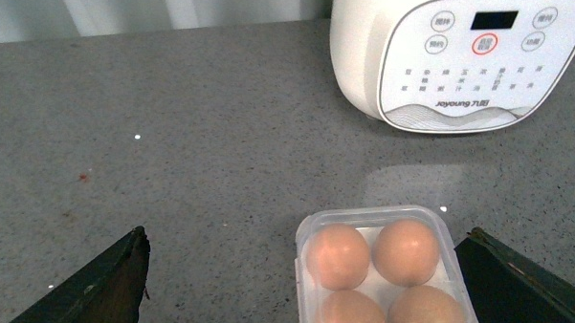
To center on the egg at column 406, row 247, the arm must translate right.
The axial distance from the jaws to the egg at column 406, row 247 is 10 cm.
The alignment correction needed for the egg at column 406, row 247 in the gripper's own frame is 8 cm right and 10 cm down.
